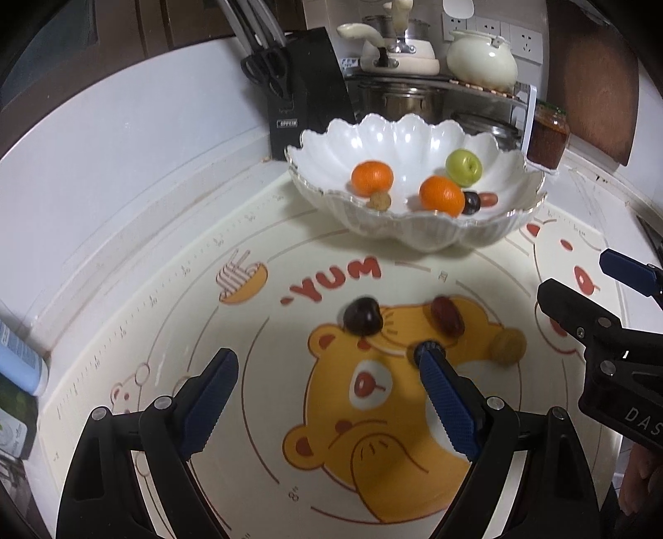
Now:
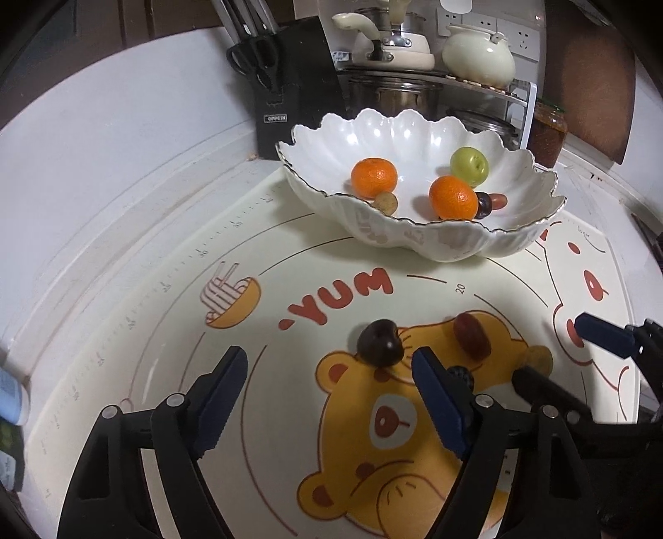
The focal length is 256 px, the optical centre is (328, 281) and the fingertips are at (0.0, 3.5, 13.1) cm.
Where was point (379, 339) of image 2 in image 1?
[361, 312]
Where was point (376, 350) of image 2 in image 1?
[358, 322]
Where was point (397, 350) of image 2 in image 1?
[376, 323]
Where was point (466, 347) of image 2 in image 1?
[442, 326]
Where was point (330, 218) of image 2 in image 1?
[328, 213]
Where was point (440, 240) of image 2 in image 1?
[414, 230]
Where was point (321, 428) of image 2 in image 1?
[308, 387]
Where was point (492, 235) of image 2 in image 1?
[463, 226]
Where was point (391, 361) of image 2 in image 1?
[372, 332]
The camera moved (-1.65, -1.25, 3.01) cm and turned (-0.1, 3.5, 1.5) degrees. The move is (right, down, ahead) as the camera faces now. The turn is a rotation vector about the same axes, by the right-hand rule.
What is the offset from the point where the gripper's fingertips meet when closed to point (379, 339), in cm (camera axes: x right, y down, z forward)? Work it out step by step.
Match in image 1: (361, 312)
Lens distortion: small
Corrected for the turn = (361, 312) rotated by (0.1, -3.5, -1.5) degrees = (346, 311)
Disparity in x = 346 - 379 = -33 px
Pixels from centre = 346 - 328 = 18 px
Depth = (focal length * move right - pixels from centre * move ahead) / disparity = (256 * (-1.65) - 18 * 3.01) / (-33) = (-422.4 - 54.18) / (-33) = -476.58 / (-33) = 14.4 cm
Right of the camera = (x - centre x) * depth / focal length = (379 - 328) * 14.4 / 256 = 2.9 cm
Down from the camera = (y - centre y) * depth / focal length = (339 - 281) * 14.4 / 256 = 3.3 cm
From the fingertips = (right, down, depth) - fingertips = (2.9, 3.3, 14.4) - (0.0, 3.5, 13.1) = (2.9, -0.2, 1.3) cm
Would closing now pinch that exact spot? maybe
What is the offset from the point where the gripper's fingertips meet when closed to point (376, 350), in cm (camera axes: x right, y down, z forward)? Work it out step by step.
Match in image 1: (358, 322)
Lens distortion: small
Corrected for the turn = (358, 322) rotated by (0.1, -3.5, -1.5) degrees = (343, 321)
Disparity in x = 343 - 376 = -33 px
Pixels from centre = 343 - 328 = 15 px
Depth = (focal length * move right - pixels from centre * move ahead) / disparity = (256 * (-1.65) - 15 * 3.01) / (-33) = (-422.4 - 45.15) / (-33) = -467.55 / (-33) = 14.2 cm
Right of the camera ~ 2.7 cm
Down from the camera ~ 4.0 cm
From the fingertips = (right, down, depth) - fingertips = (2.7, 4.0, 14.2) - (0.0, 3.5, 13.1) = (2.7, 0.5, 1.1) cm
Would closing now pinch that exact spot? maybe
